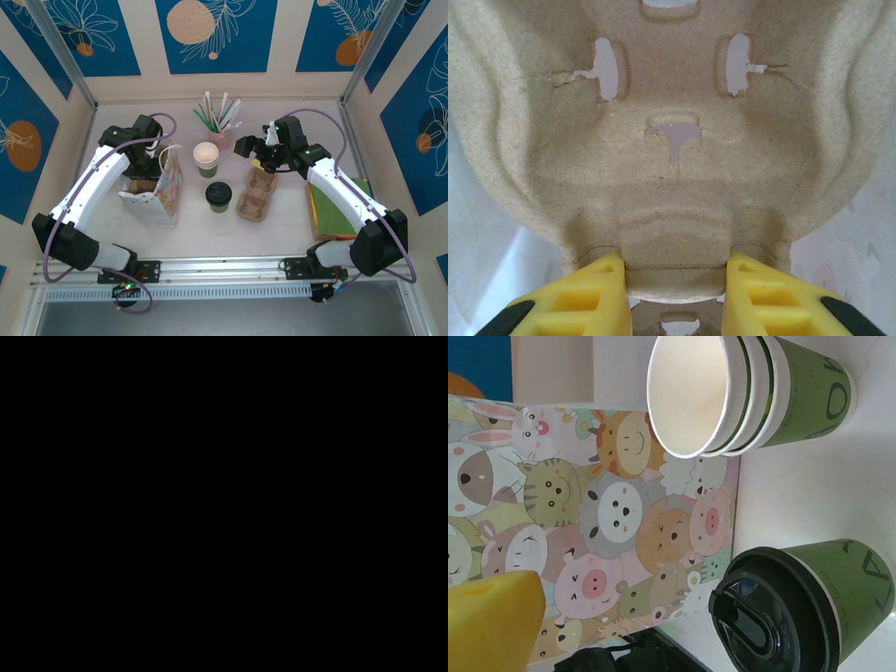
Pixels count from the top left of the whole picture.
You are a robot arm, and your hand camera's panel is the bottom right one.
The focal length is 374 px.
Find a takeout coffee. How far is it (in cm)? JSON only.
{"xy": [804, 618], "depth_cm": 19.5}
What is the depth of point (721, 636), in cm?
23.7
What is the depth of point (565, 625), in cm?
29.5
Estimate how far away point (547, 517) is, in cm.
26.7
